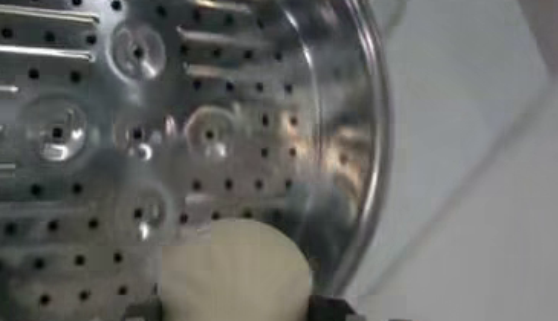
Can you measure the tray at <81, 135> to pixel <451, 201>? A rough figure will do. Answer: About 500 millimetres apart.
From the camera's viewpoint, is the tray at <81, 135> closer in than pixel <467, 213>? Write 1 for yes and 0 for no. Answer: 1
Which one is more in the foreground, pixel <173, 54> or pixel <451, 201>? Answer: The closer one is pixel <173, 54>.
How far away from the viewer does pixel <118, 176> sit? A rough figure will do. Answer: Roughly 320 millimetres.
